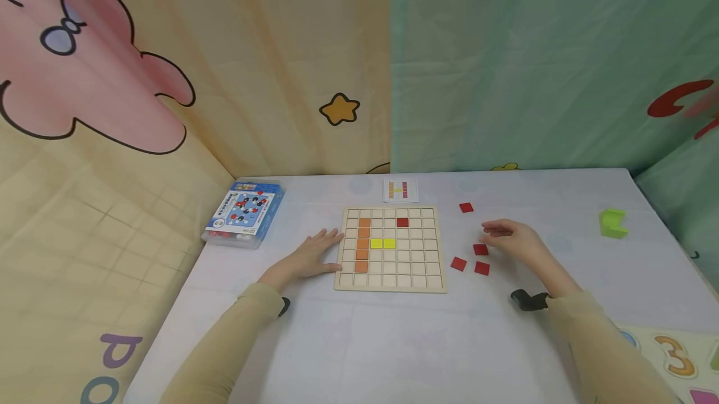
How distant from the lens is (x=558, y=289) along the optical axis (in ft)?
1.257

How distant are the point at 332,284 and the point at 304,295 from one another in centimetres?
6.0

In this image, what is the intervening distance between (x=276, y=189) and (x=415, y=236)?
366 millimetres

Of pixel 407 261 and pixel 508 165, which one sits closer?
pixel 407 261

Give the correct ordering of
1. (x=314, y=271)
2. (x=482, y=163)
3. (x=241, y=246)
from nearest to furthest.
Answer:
1. (x=314, y=271)
2. (x=241, y=246)
3. (x=482, y=163)

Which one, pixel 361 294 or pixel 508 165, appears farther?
pixel 508 165

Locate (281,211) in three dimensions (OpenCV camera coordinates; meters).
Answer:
(-0.202, 0.024, 0.660)

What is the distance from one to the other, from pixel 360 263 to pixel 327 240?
0.089m

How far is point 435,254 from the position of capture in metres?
0.549

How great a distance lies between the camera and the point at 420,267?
53.8 cm

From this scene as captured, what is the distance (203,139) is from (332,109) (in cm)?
34.6

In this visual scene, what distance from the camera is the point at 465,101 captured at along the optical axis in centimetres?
52.1

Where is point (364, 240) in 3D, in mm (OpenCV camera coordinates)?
(5, 93, 583)

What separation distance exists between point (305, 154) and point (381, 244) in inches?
12.76

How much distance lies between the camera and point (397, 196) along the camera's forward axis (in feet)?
2.148

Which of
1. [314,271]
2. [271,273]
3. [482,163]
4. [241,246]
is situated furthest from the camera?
[482,163]

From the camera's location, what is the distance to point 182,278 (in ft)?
1.927

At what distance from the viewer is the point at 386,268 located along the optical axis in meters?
0.545

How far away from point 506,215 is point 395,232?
0.825 feet

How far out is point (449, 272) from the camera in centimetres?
52.1

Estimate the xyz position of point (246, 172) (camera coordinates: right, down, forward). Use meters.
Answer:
(-0.340, -0.096, 0.769)

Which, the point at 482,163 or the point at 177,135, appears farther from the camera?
the point at 482,163

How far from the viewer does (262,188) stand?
66.9 cm
